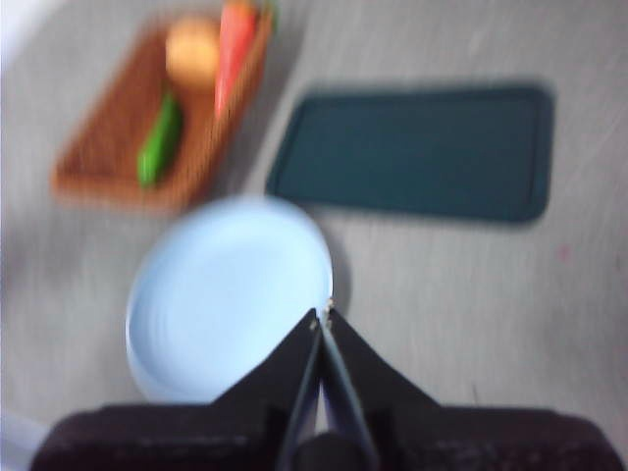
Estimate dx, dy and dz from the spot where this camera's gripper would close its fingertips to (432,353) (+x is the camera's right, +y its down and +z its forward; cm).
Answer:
(8.4, 6.2, 21.7)

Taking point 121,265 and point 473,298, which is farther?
point 121,265

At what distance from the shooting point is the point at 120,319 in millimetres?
445

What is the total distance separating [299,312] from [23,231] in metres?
0.394

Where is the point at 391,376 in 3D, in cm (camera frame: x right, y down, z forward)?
(1.4, 2.9, 9.0)

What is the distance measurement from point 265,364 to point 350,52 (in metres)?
0.499

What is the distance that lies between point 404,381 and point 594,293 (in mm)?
301

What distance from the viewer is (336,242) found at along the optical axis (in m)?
0.412

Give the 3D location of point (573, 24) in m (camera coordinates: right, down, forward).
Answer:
(0.255, -0.214, 0.450)

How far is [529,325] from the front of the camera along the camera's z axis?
0.330m

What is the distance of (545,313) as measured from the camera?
330 mm

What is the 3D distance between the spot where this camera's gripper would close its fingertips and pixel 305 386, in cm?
3.2

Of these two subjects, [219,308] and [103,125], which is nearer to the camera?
[219,308]

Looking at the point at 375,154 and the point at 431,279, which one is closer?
the point at 431,279

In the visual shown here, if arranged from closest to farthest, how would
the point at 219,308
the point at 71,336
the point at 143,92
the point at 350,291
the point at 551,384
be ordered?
the point at 551,384
the point at 350,291
the point at 219,308
the point at 71,336
the point at 143,92

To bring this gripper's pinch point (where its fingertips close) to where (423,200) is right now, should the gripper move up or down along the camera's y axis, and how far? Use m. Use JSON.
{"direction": "up", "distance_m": 0.060}

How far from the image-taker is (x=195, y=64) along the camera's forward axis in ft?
1.710

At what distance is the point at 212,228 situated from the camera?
1.454 ft

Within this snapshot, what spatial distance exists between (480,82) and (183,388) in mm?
405

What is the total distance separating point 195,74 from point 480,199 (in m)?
0.362

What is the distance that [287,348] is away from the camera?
10.1 centimetres

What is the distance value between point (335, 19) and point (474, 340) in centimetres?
43.7

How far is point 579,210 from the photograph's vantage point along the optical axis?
35.9 centimetres

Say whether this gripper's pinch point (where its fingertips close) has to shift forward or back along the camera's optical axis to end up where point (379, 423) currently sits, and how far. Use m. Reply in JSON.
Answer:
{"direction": "back", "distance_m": 0.057}

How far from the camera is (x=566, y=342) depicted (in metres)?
0.317

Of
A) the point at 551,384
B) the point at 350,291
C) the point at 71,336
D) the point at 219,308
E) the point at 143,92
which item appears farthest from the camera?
the point at 143,92

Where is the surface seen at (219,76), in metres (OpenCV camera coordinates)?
(-0.115, -0.177, 0.497)
